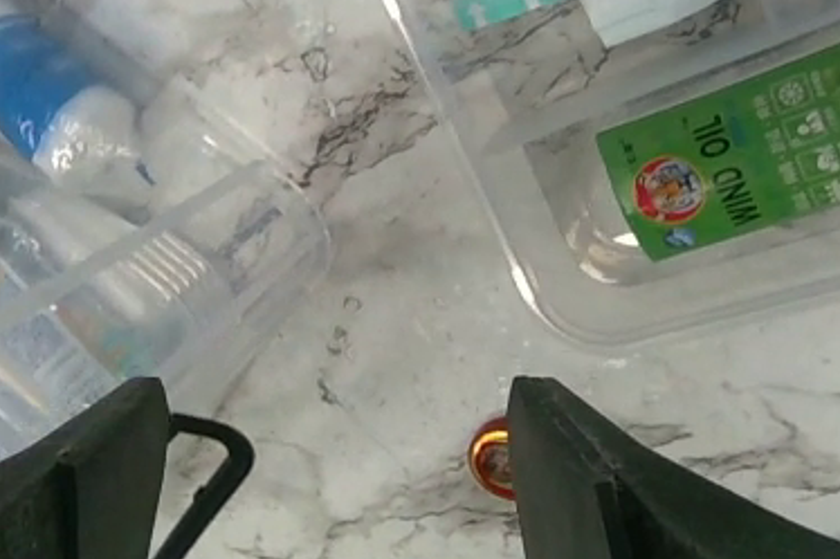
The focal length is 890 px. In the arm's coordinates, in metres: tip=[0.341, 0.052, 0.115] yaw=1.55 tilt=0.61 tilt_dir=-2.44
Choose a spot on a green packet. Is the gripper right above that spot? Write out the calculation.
Green packet: pixel (825, 131)
Going straight down, the gripper lands at: (504, 204)
Offset right in the picture ≈ 0.070 m
Offset up in the picture ≈ 0.034 m
Picture right, in the arm's axes = (cos(yaw), sin(yaw)) = (cos(1.55), sin(1.55)) = (0.021, 1.000)
Picture up, in the arm's axes = (-sin(yaw), cos(yaw)) = (-1.000, 0.021)
Move = offset right × picture right + offset up × picture up = 0.070 × (0.021, 1.000) + 0.034 × (-1.000, 0.021) = (-0.033, 0.071) m
New position = tip + move = (0.341, 0.052) + (-0.033, 0.071) = (0.308, 0.123) m
Distance to move = √((-0.033)² + 0.071²) = 0.078 m
Lined up (within 0.02 m)? 0.078 ≥ 0.02, so no
